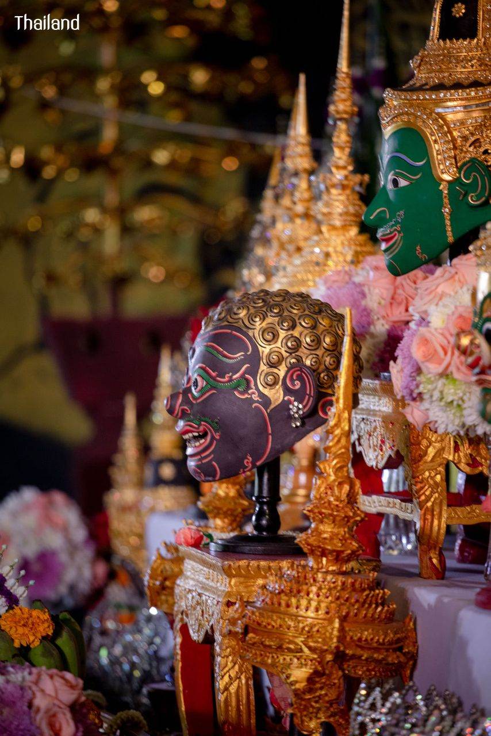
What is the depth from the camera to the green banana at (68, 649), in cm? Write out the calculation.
Edges: (66, 613), (68, 671)
Physical size across the line of sight ≈ 12.3 cm
Size in pixels = √((68 - 66)² + (671 - 613)²) = 58 px
Focal length ≈ 2220 px
Distance from the camera = focal length · physical size / size in pixels = 2220 · 12.3 / 58 = 470.8 cm
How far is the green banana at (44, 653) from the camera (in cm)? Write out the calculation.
Edges: (28, 656), (62, 656)
Physical size across the line of sight ≈ 7.0 cm
Size in pixels = 62 - 28 = 34 px
Distance from the camera = focal length · physical size / size in pixels = 2220 · 7.0 / 34 = 457.1 cm
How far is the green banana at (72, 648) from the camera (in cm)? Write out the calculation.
Edges: (63, 612), (79, 677)
Physical size across the line of sight ≈ 14.5 cm
Size in pixels = √((79 - 63)² + (677 - 612)²) = 67 px
Distance from the camera = focal length · physical size / size in pixels = 2220 · 14.5 / 67 = 480.4 cm
